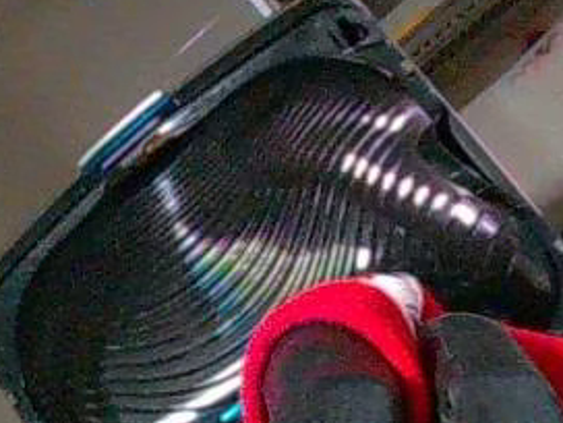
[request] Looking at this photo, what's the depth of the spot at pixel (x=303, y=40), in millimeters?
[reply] Roughly 771 mm.
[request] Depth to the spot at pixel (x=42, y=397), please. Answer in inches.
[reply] Maybe 32.0 in.
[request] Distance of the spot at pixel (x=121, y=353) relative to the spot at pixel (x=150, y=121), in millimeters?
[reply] Close to 216 mm.
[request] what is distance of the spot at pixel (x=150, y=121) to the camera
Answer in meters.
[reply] Depth: 0.789 m.
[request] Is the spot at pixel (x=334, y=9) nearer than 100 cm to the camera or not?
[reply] Yes
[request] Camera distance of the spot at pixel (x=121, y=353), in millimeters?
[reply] Somewhere near 779 mm.
